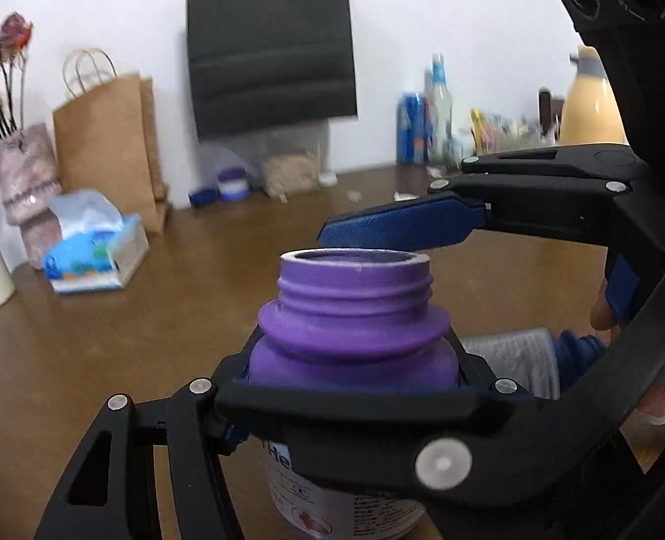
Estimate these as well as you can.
* **more distant of the blue can / pixel column 497, row 260:** the blue can
* **yellow jug position in the image:** column 593, row 103
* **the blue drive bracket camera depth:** no blue drive bracket visible
* **d(pixel column 185, row 287, pixel column 265, row 38):** 0.354 m
* **depth to the tissue box:** 0.269 m
* **brown table position in the image:** column 158, row 329
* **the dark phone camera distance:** not visible
